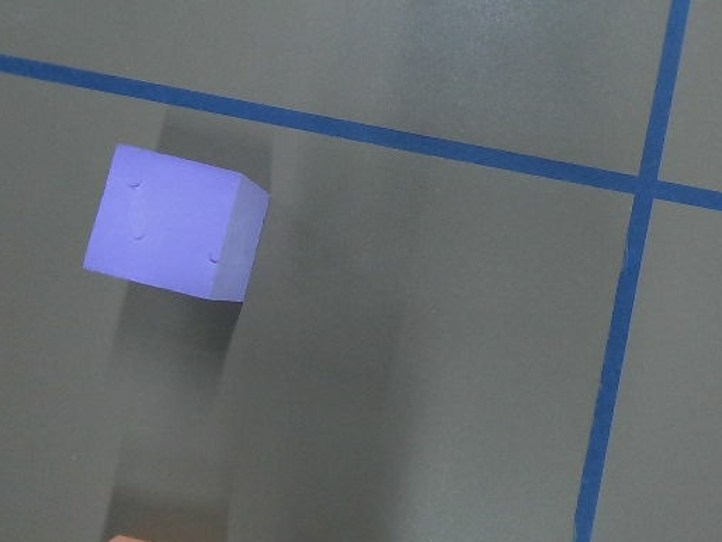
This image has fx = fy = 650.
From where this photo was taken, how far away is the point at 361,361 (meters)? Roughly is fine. 0.35
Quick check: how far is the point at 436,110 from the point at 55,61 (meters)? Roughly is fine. 0.22
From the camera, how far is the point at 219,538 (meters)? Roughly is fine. 0.35
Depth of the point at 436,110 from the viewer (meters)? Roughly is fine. 0.36
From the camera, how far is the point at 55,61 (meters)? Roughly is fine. 0.37
